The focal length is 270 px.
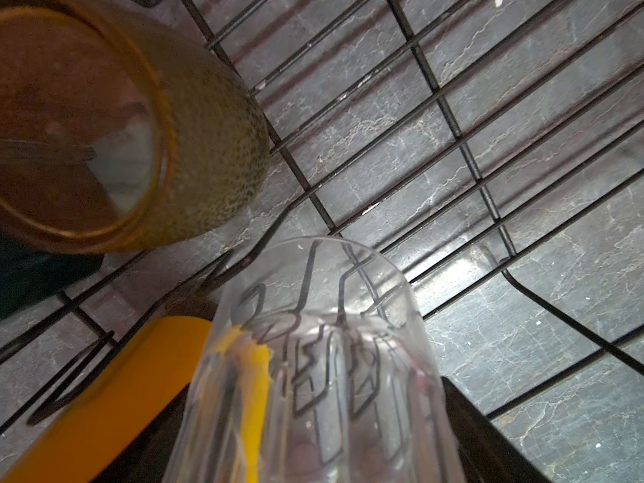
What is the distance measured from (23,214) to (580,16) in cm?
25.3

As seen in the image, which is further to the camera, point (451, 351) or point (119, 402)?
point (451, 351)

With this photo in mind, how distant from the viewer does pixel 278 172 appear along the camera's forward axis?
6.37 inches

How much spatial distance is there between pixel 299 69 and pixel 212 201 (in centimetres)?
10.3

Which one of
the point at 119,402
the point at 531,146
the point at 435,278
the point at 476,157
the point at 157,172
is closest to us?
the point at 157,172

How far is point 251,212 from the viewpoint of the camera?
0.547 ft

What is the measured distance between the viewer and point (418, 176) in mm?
169

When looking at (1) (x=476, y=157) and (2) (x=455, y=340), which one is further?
(2) (x=455, y=340)

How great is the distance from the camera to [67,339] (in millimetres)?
181

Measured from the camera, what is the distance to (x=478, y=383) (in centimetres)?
22.1

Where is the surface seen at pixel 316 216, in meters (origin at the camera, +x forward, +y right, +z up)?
(0.171, -0.004, 0.015)

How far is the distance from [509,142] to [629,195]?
0.316 feet

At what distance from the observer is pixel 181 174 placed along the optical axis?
0.210 ft

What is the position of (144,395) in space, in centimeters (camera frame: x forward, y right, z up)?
(10.5, -7.0, -5.6)

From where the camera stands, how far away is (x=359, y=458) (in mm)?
68

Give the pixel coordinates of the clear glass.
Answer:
(320, 376)

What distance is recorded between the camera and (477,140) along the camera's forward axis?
16.6 centimetres

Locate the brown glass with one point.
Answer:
(99, 125)

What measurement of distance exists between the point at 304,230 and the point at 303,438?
0.385 feet
